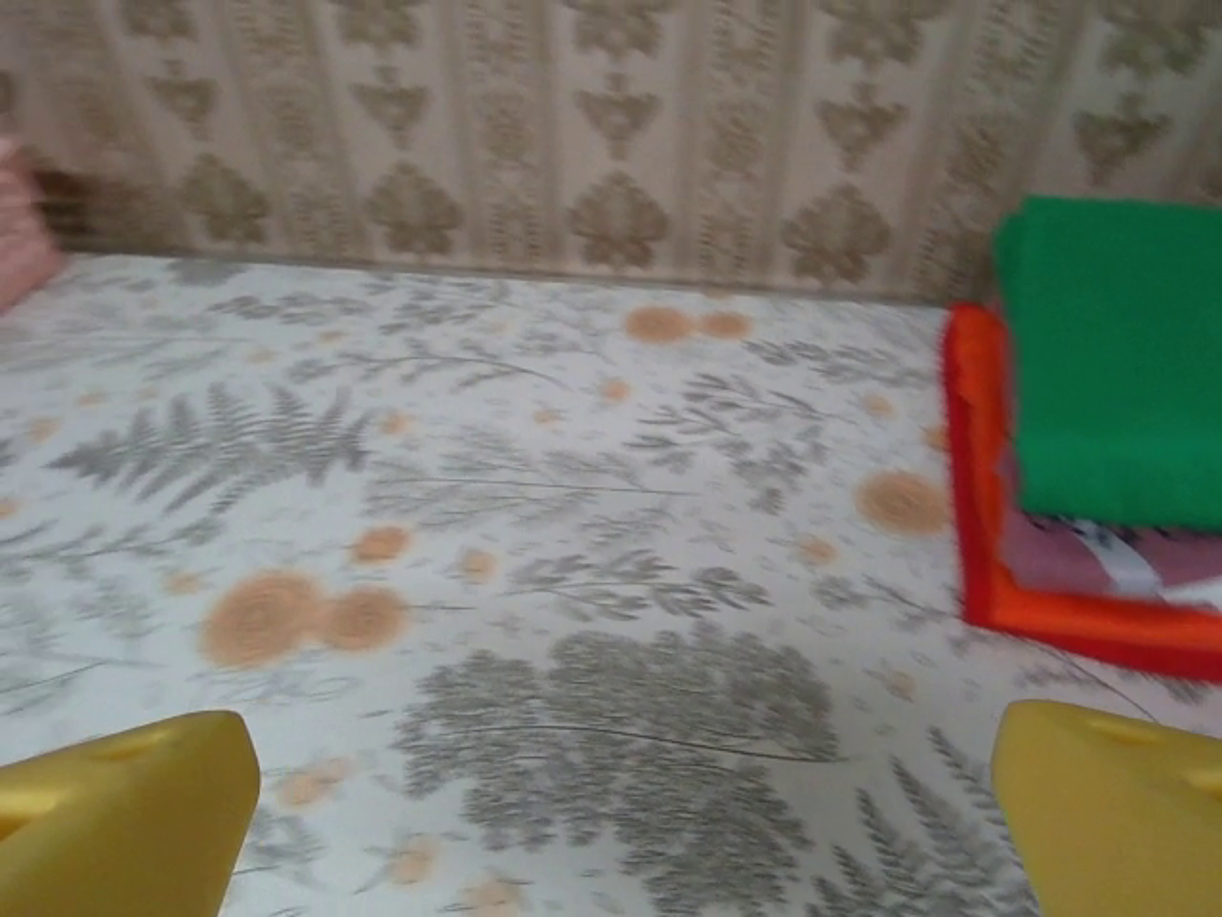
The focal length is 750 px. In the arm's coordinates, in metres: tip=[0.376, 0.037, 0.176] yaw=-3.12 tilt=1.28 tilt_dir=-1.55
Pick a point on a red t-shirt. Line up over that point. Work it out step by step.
Red t-shirt: at (1070, 619)
Where the gripper would land: below the picture
Offset right in the picture ≈ 0.161 m
Offset up in the picture ≈ 0.112 m
Picture right, in the arm's axes = (cos(yaw), sin(yaw)) = (cos(-3.12), sin(-3.12)) = (-1.000, -0.022)
Picture up, in the arm's axes = (-sin(yaw), cos(yaw)) = (0.022, -1.000)
Move = offset right × picture right + offset up × picture up = 0.161 × (-1.000, -0.022) + 0.112 × (0.022, -1.000) = (-0.159, -0.116) m
New position = tip + move = (0.376, 0.037) + (-0.159, -0.116) = (0.217, -0.079) m
Length of the move = √((-0.159)² + (-0.116)²) = 0.197 m
Already lined up (within 0.02 m)? 0.197 ≥ 0.02, so no
